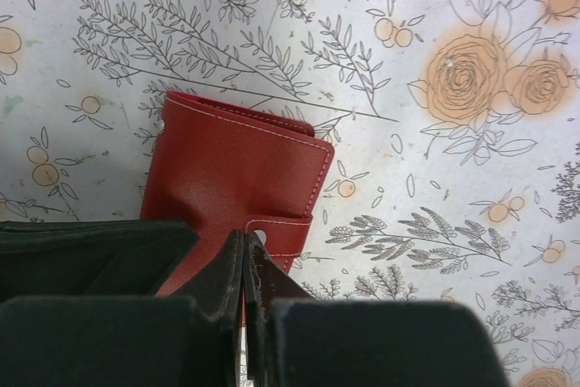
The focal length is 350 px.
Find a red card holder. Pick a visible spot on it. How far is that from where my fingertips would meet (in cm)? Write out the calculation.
Where the fingertips would meet: at (244, 240), depth ≈ 14.9 cm
Red card holder: at (241, 160), depth ≈ 15.6 cm
Forward = object depth − fingertip depth = 15.6 − 14.9 = 0.7 cm
Right of the fingertips ≈ -0.1 cm
Down from the fingertips ≈ -3.5 cm
Straight-line distance = √(forward² + right² + down²) = √(0.7² + (-0.1)² + (-3.5)²) = 3.6 cm
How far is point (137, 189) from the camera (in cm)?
17.6
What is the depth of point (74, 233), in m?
0.13
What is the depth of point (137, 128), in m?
0.17
